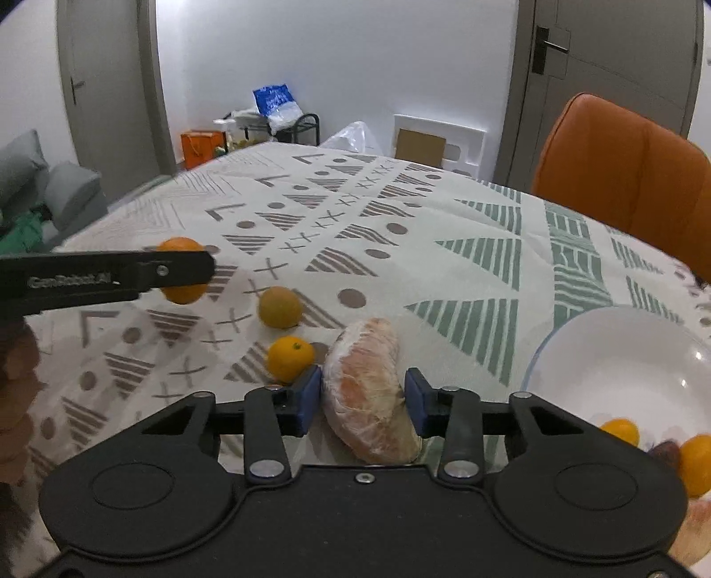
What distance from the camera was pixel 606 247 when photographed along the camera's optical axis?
0.926ft

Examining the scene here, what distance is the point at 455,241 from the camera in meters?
0.270

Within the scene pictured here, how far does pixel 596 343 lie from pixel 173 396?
0.243 meters

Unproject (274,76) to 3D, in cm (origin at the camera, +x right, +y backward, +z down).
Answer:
(-54.1, -161.8, -129.7)

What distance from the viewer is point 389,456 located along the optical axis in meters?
0.108

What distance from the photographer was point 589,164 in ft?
1.479

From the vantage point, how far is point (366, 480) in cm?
5.5

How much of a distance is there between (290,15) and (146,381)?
1997mm

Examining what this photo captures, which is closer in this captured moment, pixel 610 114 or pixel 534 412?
pixel 534 412

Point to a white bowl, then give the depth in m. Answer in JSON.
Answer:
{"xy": [621, 355], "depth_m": 0.156}

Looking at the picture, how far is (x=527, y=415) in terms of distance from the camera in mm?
75

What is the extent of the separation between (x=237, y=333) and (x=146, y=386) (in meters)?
0.068

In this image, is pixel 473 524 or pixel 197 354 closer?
pixel 473 524

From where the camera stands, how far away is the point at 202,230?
27.6cm

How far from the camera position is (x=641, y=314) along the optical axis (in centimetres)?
15.8

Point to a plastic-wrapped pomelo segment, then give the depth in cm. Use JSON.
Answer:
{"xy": [369, 383], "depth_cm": 12.1}

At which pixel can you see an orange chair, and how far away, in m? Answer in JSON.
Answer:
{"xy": [621, 168], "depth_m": 0.447}

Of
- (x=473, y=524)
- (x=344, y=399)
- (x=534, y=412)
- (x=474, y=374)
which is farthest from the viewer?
(x=474, y=374)

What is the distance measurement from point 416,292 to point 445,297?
0.064ft

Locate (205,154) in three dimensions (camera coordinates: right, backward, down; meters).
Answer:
(-1.157, -2.051, -1.011)
